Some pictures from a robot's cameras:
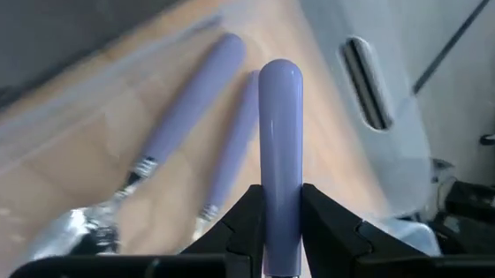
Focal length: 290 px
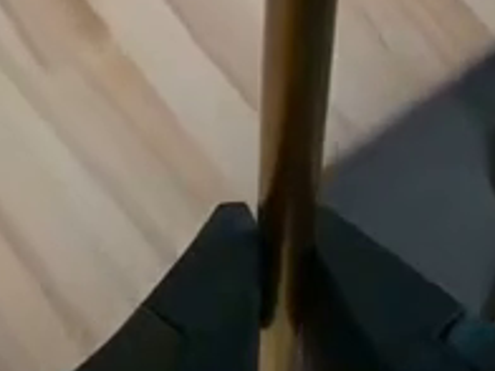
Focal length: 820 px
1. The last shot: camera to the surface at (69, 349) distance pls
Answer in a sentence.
The surface at (69, 349) has a depth from the camera of 26.2 centimetres.
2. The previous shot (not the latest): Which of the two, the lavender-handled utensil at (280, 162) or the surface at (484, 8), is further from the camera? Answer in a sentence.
Comparing how far the lavender-handled utensil at (280, 162) and the surface at (484, 8) are from the camera, the farther is the surface at (484, 8).
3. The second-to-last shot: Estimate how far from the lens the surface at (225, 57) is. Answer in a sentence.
The range from the camera to the surface at (225, 57) is 16.6 centimetres.
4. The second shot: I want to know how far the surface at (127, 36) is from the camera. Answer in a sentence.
As far as I can tell, the surface at (127, 36) is 28.1 centimetres from the camera.
